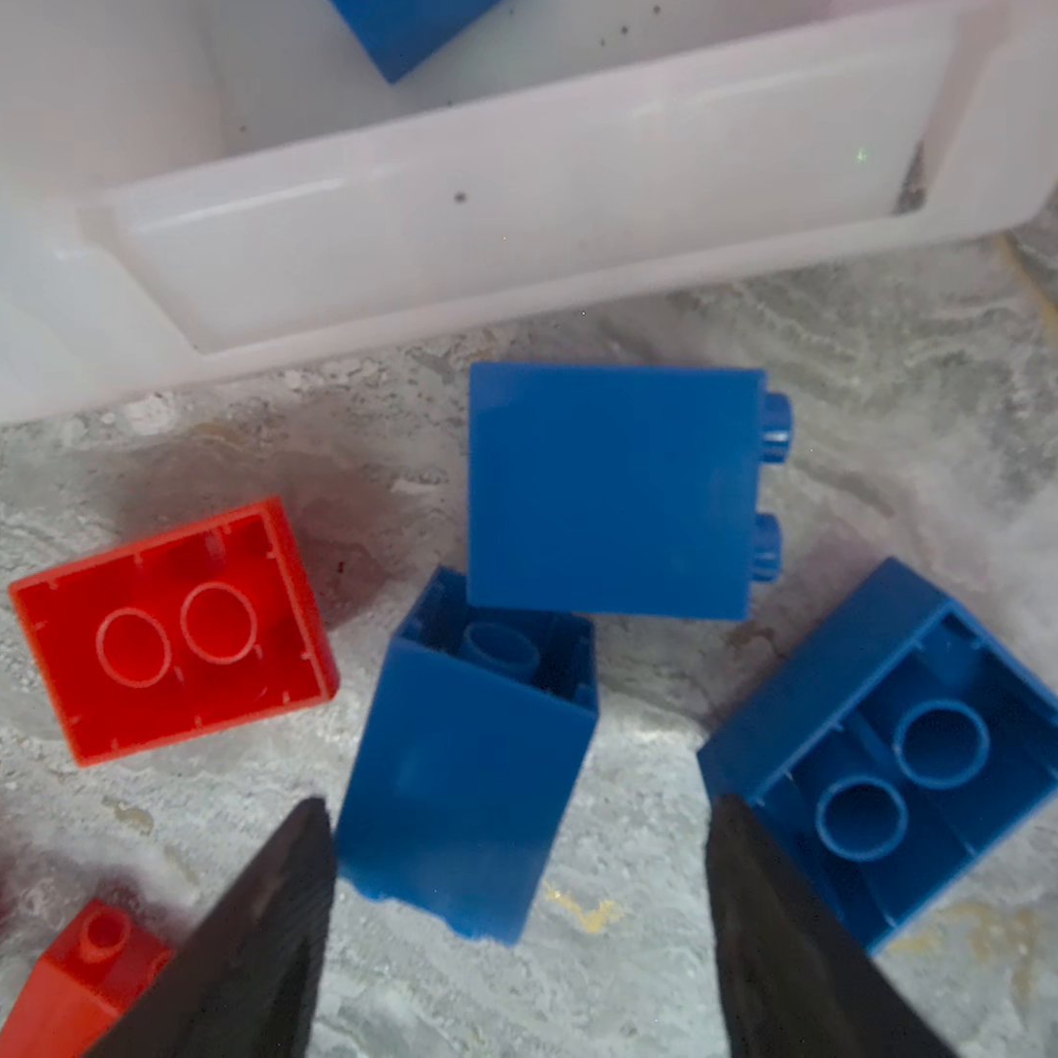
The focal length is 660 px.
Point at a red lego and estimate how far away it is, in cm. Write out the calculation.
Pixel: (175, 634)
Edge pixels: (144, 541), (206, 732)
Span in pixels = √((206 − 144)² + (732 − 541)²) = 201 px
Actual span ≈ 3.1 cm
Depth = focal length × actual span / span in pixels = 660 × 3.1 / 201 = 10.2 cm
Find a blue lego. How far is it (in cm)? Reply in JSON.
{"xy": [894, 752], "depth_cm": 9.9}
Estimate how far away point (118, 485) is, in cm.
12.8
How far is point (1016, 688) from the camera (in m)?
0.096
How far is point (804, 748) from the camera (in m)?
0.098
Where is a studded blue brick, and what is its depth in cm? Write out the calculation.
Pixel: (616, 457)
Edge pixels: (469, 486), (757, 495)
Span in pixels = √((757 − 469)² + (495 − 486)²) = 288 px
Actual span ≈ 3.8 cm
Depth = focal length × actual span / span in pixels = 660 × 3.8 / 288 = 8.7 cm
